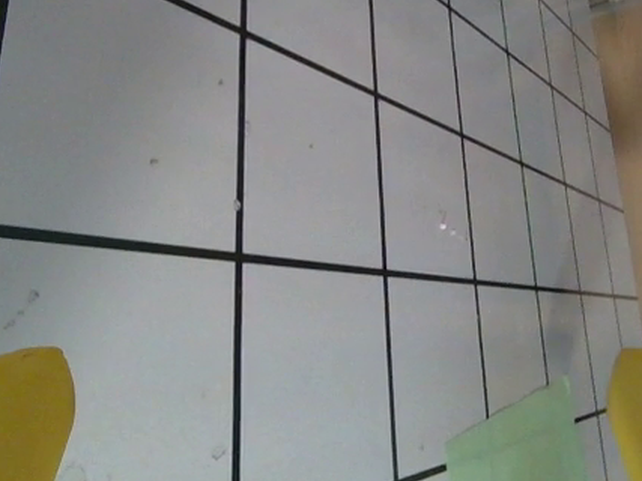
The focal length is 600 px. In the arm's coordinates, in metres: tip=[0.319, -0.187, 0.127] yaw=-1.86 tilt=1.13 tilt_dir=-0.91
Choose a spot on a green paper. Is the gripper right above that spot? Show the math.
Green paper: pixel (498, 480)
Where the gripper would land: (6, 378)
Offset right in the picture ≈ 0.290 m
Offset up in the picture ≈ -0.052 m
Picture right, in the arm's axes = (cos(yaw), sin(yaw)) = (cos(-1.86), sin(-1.86)) = (-0.285, -0.958)
Picture up, in the arm's axes = (-sin(yaw), cos(yaw)) = (0.958, -0.285)
Move = offset right * picture right + offset up * picture up = 0.290 * (-0.285, -0.958) + (-0.052) * (0.958, -0.285) = (-0.132, -0.263) m
New position = tip + move = (0.319, -0.187) + (-0.132, -0.263) = (0.187, -0.450) m
Length of the move = sqrt((-0.132)^2 + (-0.263)^2) = 0.294 m
Lined up (within 0.02 m)? 0.294 >= 0.02, so no
